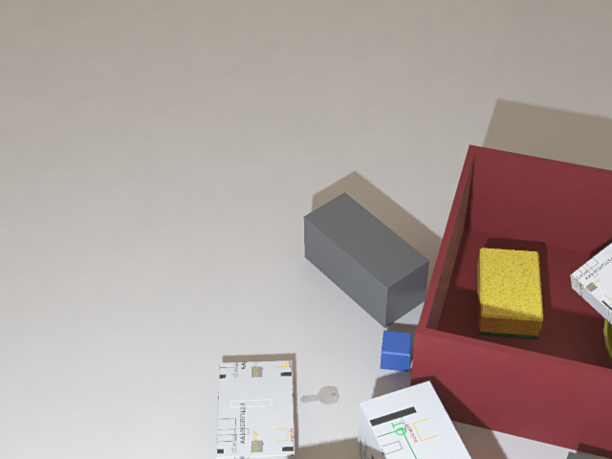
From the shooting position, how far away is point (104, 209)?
1168 mm

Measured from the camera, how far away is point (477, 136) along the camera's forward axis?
1.250 metres

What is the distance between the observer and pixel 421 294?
3.448ft

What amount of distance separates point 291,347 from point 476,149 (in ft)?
0.924

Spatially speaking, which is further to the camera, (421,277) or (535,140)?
(535,140)

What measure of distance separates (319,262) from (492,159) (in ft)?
0.700

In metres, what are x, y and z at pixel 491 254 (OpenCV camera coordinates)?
(0.196, 0.027, 1.062)

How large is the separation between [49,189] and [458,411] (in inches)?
21.80

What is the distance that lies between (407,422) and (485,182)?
31.9cm

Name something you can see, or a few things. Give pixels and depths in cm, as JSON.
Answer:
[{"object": "block", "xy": [365, 259], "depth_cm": 102.2}]

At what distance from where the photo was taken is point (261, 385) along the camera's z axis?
0.961 meters

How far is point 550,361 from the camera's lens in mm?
861

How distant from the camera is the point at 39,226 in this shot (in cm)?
115.1

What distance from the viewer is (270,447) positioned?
915 mm

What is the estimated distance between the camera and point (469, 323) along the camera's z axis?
40.96 inches

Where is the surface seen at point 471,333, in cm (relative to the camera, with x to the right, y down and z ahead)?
(17.0, 10.6, 103.2)

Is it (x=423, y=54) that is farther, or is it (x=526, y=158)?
(x=423, y=54)
